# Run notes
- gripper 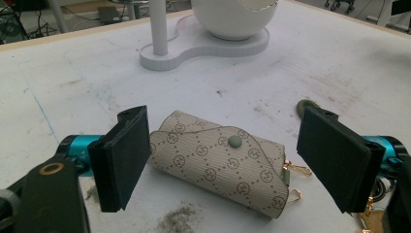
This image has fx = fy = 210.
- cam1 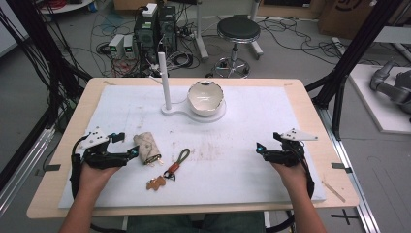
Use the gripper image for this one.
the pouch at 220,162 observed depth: 15 centimeters
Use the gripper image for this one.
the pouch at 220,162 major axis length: 10 centimeters
